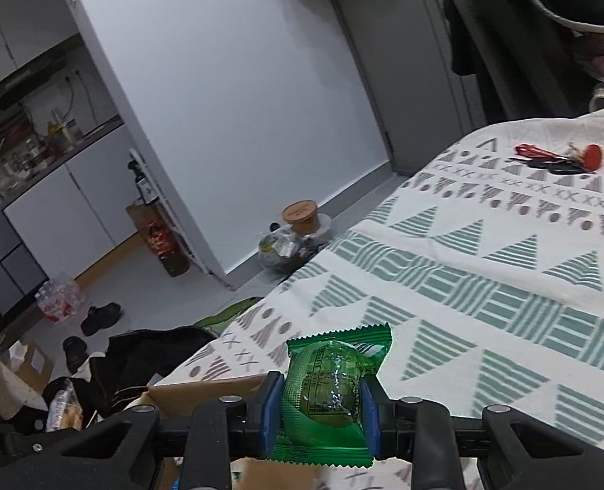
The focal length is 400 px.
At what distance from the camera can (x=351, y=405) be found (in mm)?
121

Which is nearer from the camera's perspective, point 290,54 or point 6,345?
point 290,54

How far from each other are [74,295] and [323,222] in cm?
153.2

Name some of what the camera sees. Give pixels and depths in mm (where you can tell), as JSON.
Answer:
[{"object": "green-wrapped round snack", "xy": [328, 387], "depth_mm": 125}, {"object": "cardboard box", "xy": [209, 393]}]

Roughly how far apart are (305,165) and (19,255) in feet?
7.51

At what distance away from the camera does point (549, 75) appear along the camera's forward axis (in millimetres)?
597

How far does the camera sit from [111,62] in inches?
44.56

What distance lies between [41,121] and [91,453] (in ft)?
9.98

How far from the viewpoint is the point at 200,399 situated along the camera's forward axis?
33.6cm

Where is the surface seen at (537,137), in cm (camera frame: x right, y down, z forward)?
(39.9, -19.4, 59.6)

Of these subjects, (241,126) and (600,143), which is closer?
(600,143)

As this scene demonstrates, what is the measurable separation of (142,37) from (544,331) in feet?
4.52

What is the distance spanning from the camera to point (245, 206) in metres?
1.51

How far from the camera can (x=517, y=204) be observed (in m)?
0.49

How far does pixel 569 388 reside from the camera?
0.846 feet

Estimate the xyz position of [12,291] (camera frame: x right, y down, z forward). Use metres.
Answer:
(-2.190, 0.288, 2.471)

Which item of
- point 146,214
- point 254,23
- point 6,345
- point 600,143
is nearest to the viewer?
point 600,143

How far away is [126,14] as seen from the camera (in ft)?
3.62
